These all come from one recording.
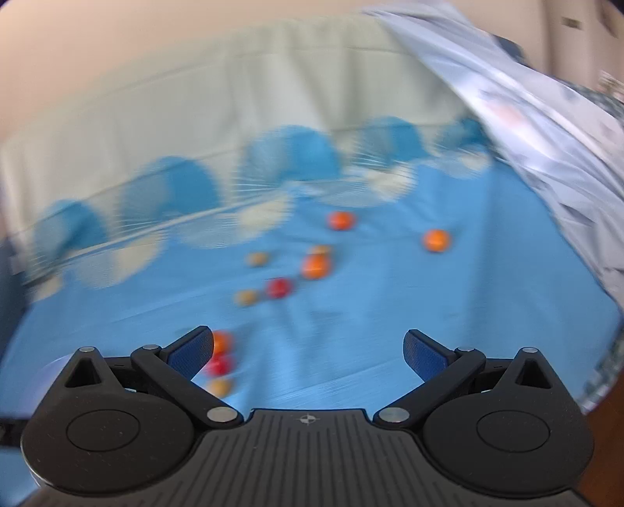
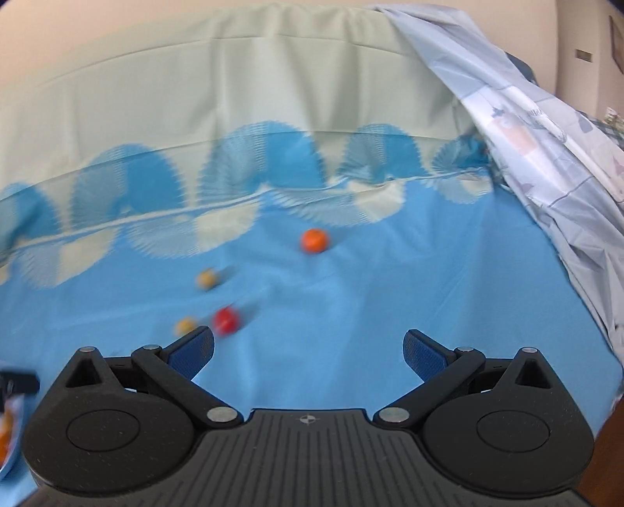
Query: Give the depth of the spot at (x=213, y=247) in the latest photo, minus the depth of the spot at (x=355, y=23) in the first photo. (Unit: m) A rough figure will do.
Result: -0.11
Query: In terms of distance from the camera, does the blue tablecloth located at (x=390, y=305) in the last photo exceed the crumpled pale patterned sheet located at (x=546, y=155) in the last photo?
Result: No.
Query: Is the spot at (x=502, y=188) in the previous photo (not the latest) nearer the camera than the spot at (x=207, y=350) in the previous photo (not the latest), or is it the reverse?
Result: spot at (x=207, y=350) in the previous photo (not the latest)
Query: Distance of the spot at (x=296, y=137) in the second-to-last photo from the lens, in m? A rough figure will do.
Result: 0.61
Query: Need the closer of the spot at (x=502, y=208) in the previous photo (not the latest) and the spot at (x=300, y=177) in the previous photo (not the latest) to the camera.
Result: spot at (x=502, y=208) in the previous photo (not the latest)
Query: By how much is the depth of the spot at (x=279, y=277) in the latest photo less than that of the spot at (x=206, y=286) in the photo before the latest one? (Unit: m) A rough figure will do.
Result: 0.07
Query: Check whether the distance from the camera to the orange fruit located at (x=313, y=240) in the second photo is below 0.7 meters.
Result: Yes.
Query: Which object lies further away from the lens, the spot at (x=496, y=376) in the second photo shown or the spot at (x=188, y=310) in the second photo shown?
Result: spot at (x=188, y=310) in the second photo shown
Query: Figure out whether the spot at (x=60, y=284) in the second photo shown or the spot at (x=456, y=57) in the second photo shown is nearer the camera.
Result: spot at (x=60, y=284) in the second photo shown
